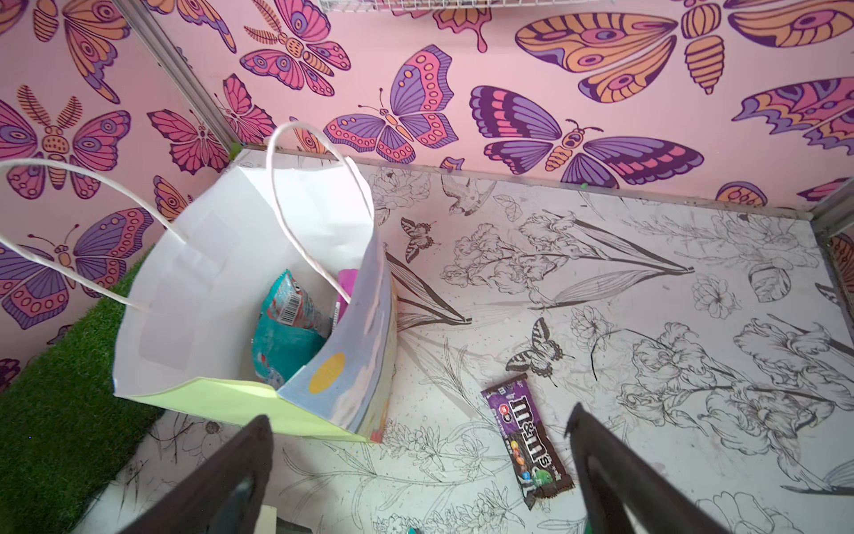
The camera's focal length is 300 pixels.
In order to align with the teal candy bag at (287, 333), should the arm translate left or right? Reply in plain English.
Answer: Confirmed: left.
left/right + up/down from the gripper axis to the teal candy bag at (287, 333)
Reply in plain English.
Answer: You'd move 0.154 m left and 0.136 m down.
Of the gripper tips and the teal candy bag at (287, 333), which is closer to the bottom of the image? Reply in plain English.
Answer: The gripper tips are closer to the bottom edge than the teal candy bag at (287, 333).
